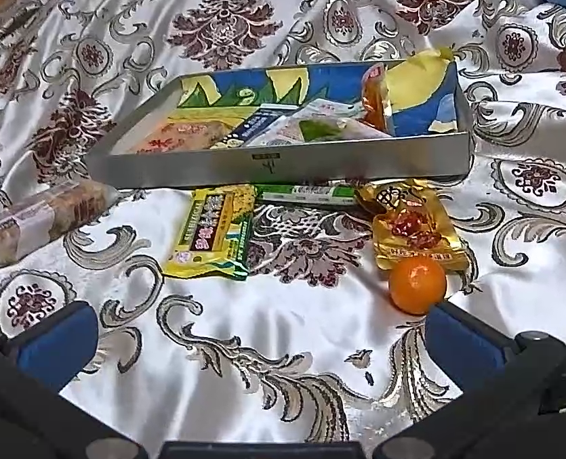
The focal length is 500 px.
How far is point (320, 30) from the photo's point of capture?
701 mm

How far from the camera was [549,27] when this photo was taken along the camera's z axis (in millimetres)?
501

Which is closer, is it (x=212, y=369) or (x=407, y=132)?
(x=212, y=369)

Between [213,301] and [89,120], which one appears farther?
[89,120]

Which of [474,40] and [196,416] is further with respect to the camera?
[474,40]

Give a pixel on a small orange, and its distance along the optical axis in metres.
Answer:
(418, 284), 0.281 metres

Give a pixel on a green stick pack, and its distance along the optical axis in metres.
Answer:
(310, 192), 0.402 metres

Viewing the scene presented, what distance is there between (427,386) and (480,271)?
0.118 meters

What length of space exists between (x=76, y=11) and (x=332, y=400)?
2.541 feet

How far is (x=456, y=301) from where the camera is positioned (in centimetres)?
27.3

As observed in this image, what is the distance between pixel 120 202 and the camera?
0.445 m

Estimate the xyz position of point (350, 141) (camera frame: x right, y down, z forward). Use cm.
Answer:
(5.4, -7.0, 39.9)

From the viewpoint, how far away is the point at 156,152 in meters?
0.444

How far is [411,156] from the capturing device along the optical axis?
394 mm

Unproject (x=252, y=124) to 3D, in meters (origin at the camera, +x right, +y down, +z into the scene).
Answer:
(-0.032, -0.111, 0.530)

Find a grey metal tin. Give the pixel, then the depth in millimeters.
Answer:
(283, 166), 421 millimeters

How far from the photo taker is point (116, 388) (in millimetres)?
251

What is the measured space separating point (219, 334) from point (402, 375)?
10.7 cm

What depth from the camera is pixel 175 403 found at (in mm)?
233

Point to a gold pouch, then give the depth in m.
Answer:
(415, 225), 0.339 m

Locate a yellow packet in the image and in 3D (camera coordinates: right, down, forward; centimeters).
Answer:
(211,231), at (-5.2, 0.1, 36.9)

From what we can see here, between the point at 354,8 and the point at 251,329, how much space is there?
604 millimetres
